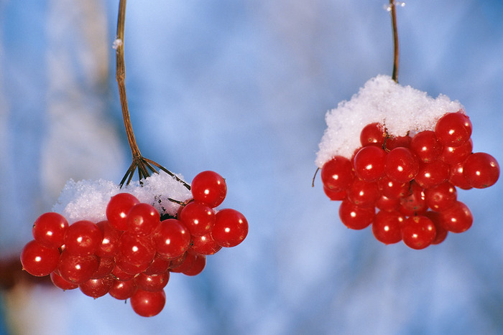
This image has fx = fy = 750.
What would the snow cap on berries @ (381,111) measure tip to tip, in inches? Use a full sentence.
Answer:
The maximum extent of the snow cap on berries @ (381,111) is roughly 1.6 inches.
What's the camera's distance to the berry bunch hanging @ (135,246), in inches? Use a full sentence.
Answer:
The distance from the camera to the berry bunch hanging @ (135,246) comes out to 7.1 inches.
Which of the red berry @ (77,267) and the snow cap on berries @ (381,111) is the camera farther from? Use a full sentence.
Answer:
Comparing the red berry @ (77,267) with the snow cap on berries @ (381,111), the object at greater depth is the snow cap on berries.
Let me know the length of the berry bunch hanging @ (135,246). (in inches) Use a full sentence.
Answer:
The longest measurement of the berry bunch hanging @ (135,246) is around 2.2 inches.
